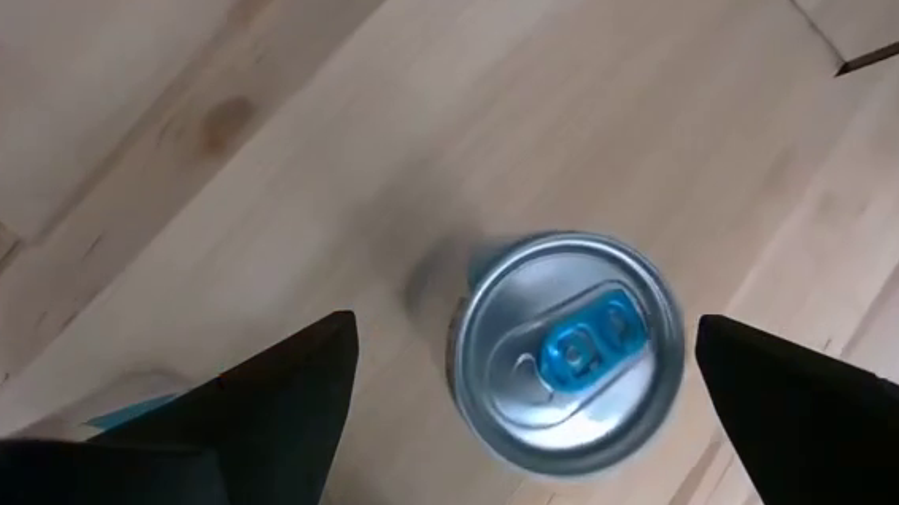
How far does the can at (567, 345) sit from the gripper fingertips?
0.7 centimetres
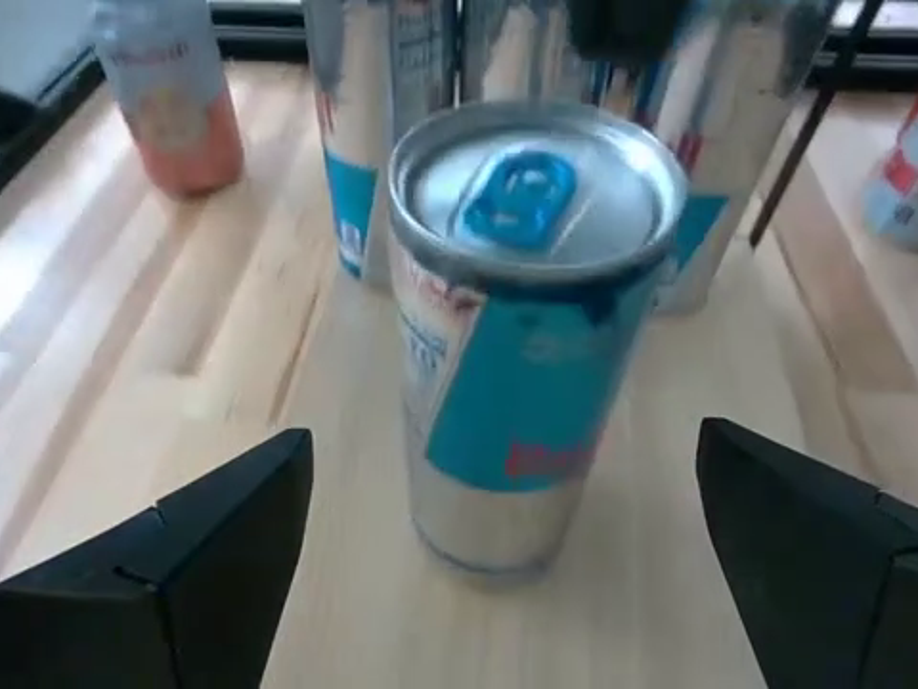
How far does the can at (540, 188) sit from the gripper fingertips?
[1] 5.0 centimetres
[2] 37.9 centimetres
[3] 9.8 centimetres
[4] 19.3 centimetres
1
